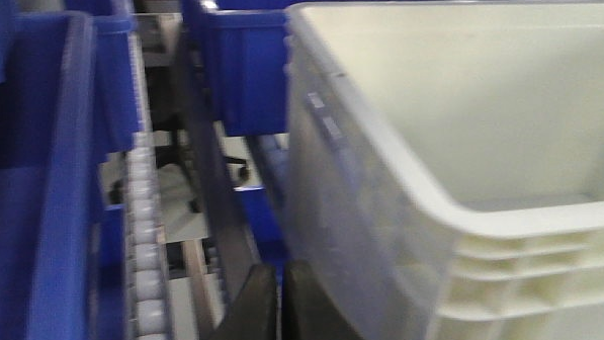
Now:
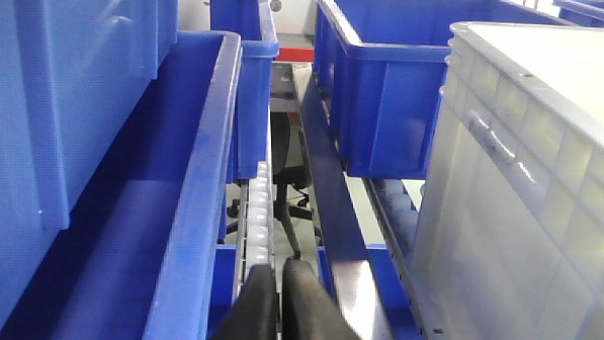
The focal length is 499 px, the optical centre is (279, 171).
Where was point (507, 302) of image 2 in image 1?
[347, 256]
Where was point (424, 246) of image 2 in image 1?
[291, 203]
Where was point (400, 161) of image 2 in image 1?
[272, 118]
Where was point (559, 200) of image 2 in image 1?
[366, 187]
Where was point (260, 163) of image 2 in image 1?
[136, 133]
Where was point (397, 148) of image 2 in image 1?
[265, 106]
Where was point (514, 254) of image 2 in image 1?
[347, 220]
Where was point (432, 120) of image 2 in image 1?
hidden
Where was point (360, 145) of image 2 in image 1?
[231, 107]
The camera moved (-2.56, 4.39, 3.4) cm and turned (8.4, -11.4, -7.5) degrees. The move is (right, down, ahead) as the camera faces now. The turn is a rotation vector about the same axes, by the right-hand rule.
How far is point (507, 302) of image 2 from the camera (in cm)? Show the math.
Match in image 1: (347, 256)
Lens distortion: small
With the camera's turn undone = (347, 256) rotated by (-8.4, 11.4, 7.5) degrees = (439, 356)
Disparity in x = 439 - 507 = -68 px
Pixels from centre = 439 - 279 = 160 px
Depth = (focal length * move right - pixels from centre * move ahead) / disparity = (499 * (-2.56) - 160 * 3.4) / (-68) = (-1277.44 - 544) / (-68) = -1821.44 / (-68) = 26.8 cm
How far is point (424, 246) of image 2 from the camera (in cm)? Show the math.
Match in image 1: (291, 203)
Lens distortion: small
With the camera's turn undone = (291, 203) rotated by (-8.4, 11.4, 7.5) degrees = (384, 288)
Disparity in y = 288 - 246 = 42 px
Pixels from centre = 288 - 171 = 117 px
Depth = (focal length * move down - pixels from centre * move ahead) / disparity = (499 * 4.39 - 117 * 3.4) / 42 = (2190.61 - 397.8) / 42 = 1792.81 / 42 = 42.7 cm
